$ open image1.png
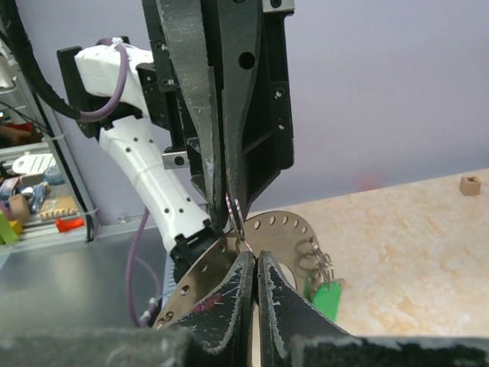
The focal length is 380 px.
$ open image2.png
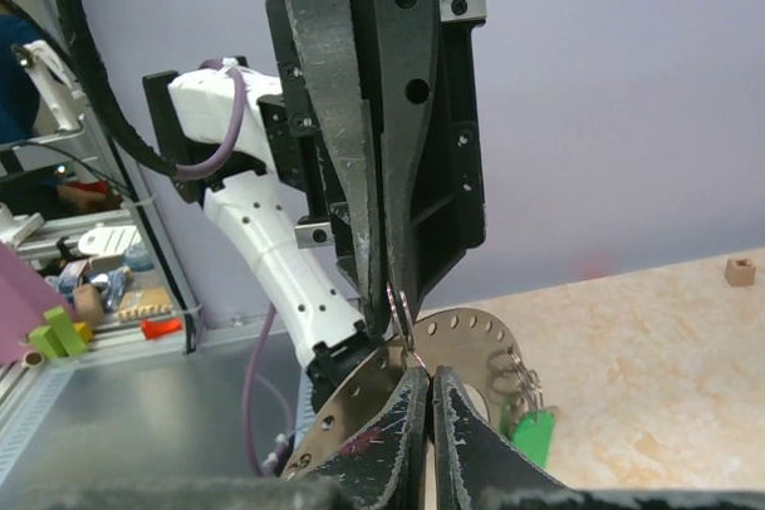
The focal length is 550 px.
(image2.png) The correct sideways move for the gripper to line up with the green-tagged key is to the right.
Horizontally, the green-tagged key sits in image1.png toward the right.
